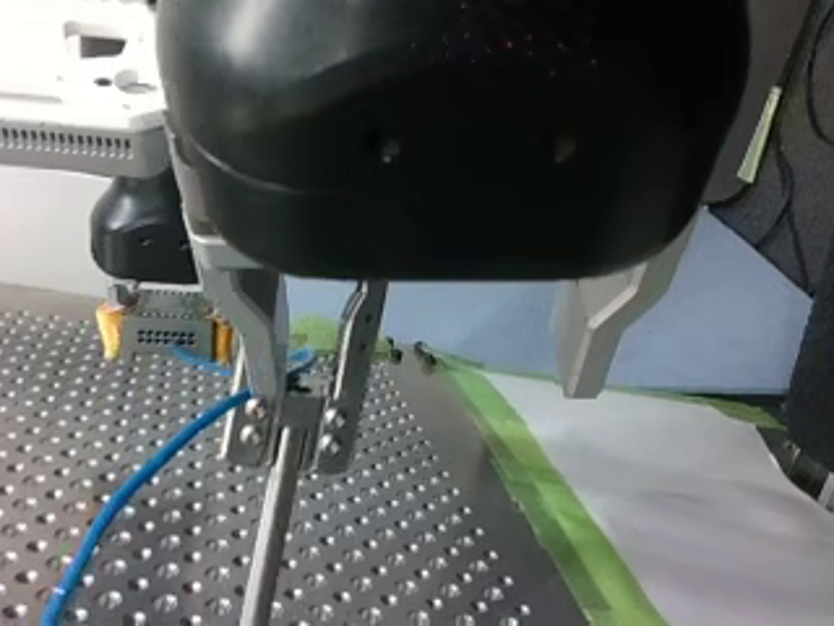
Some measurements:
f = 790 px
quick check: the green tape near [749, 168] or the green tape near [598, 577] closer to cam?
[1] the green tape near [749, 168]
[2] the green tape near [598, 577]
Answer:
2
